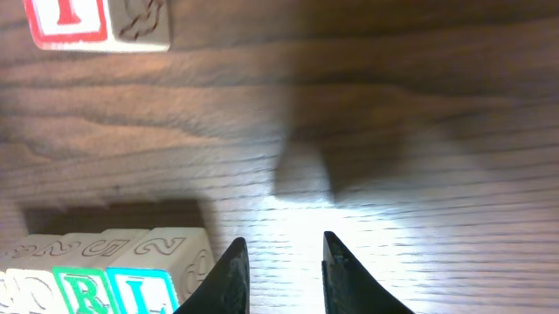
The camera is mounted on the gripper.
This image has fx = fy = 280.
Query: Give me the range from the camera to the point at column 196, row 75. Use centimeters. Number only.
Result: 11.0
Query: From the camera's point of view, is the point at column 317, row 82 more than 24 centimeters away? Return a boolean.
Result: False
Query: The point at column 363, row 184 — depth? Use centimeters. Number only.
Result: 10.6
Query: Find the distance between the point at column 104, row 37 and the camera. Use centimeters. Number only.
Result: 8.2
